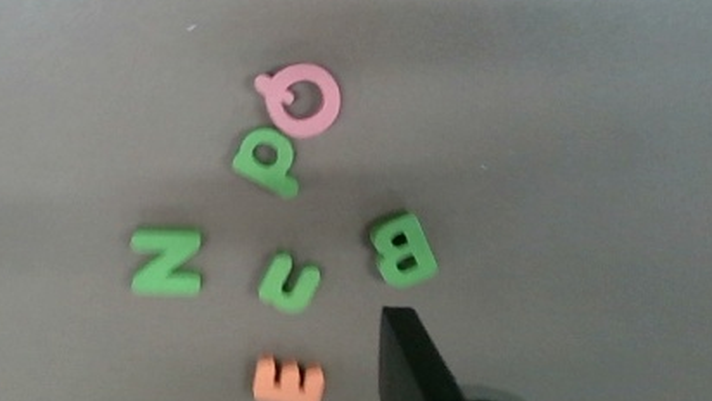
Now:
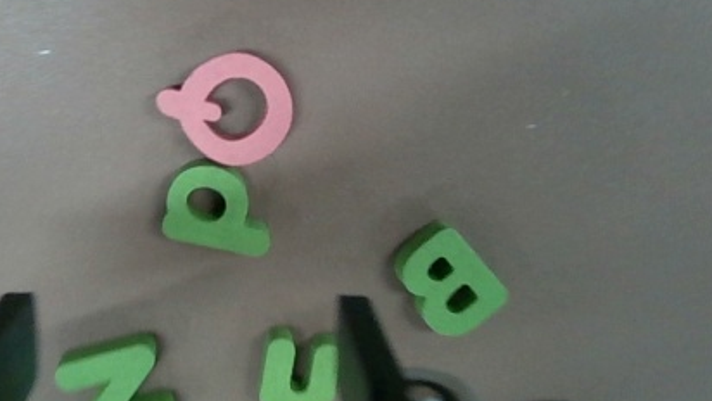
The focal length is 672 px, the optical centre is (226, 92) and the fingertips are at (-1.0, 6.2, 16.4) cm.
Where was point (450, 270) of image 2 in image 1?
[405, 242]
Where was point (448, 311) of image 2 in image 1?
[396, 269]
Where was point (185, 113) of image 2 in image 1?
[270, 93]
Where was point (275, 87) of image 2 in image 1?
[332, 93]
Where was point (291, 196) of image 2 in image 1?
[319, 166]
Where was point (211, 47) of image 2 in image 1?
[300, 56]
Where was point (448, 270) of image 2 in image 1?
[404, 242]
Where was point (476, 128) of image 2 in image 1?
[448, 157]
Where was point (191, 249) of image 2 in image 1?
[245, 182]
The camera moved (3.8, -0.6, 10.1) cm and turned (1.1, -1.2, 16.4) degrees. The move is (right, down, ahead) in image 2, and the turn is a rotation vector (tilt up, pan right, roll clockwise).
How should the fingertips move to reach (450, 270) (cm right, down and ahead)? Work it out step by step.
Same point in image 1: (405, 242)
Lens distortion: small
Without the rotation = (405, 242) rotated by (-1.1, 1.2, -16.4) degrees = (458, 197)
Disparity in y = 197 - 270 = -73 px
Pixels from centre = 197 - 92 = 105 px
Depth = (focal length * move down - pixels from centre * move ahead) / disparity = (672 * (-0.6) - 105 * 10.1) / (-73) = (-403.2 - 1060.5) / (-73) = -1463.7 / (-73) = 20.1 cm
Right of the camera = (x - centre x) * depth / focal length = (450 - 226) * 20.1 / 672 = 6.7 cm
Down from the camera = (y - centre y) * depth / focal length = (270 - 92) * 20.1 / 672 = 5.3 cm
Offset = (right, down, depth) - fingertips = (6.7, 5.3, 20.1) - (-1.0, 6.2, 16.4) = (7.7, -0.9, 3.7) cm
Between the fingers? no
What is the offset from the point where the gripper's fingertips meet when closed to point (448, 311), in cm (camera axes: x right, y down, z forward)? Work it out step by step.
Same point in image 1: (396, 269)
Lens distortion: small
Without the rotation = (396, 269) rotated by (-1.1, 1.2, -16.4) degrees = (457, 226)
Disparity in y = 226 - 311 = -85 px
Pixels from centre = 226 - 92 = 134 px
Depth = (focal length * move down - pixels from centre * move ahead) / disparity = (672 * (-0.6) - 134 * 10.1) / (-85) = (-403.2 - 1353.4) / (-85) = -1756.6 / (-85) = 20.7 cm
Right of the camera = (x - centre x) * depth / focal length = (448 - 226) * 20.7 / 672 = 6.8 cm
Down from the camera = (y - centre y) * depth / focal length = (311 - 92) * 20.7 / 672 = 6.7 cm
Offset = (right, down, depth) - fingertips = (6.8, 6.7, 20.7) - (-1.0, 6.2, 16.4) = (7.8, 0.5, 4.3) cm
Between the fingers? no
